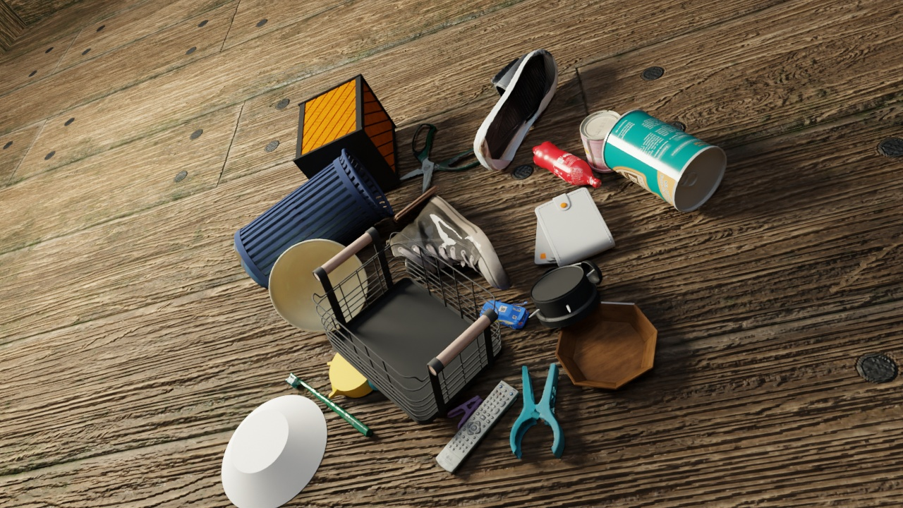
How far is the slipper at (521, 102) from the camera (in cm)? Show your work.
Edges: (548, 51), (478, 160)
Actual span across the view: about 22.9 cm
Apparent span = sqrt((548 - 478)^2 + (160 - 51)^2) = 130 px
Focal length: about 650 px
Depth = focal length * actual span / apparent span = 650 * 22.9 / 130 = 114.5 cm
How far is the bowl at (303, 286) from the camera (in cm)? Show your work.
Edges: (268, 285), (367, 285)
Actual span across the view: about 15.9 cm
Apparent span = 367 - 268 = 99 px
Depth = focal length * actual span / apparent span = 650 * 15.9 / 99 = 104.4 cm
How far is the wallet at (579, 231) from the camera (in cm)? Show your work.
Edges: (533, 260), (608, 228)
Actual span across the view: about 12.2 cm
Apparent span = sqrt((608 - 533)^2 + (260 - 228)^2) = 82 px
Depth = focal length * actual span / apparent span = 650 * 12.2 / 82 = 96.7 cm
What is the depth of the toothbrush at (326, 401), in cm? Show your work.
Edges: (288, 376), (371, 435)
Actual span across the view: about 14.9 cm
Apparent span = sqrt((371 - 288)^2 + (435 - 376)^2) = 102 px
Depth = focal length * actual span / apparent span = 650 * 14.9 / 102 = 95.0 cm
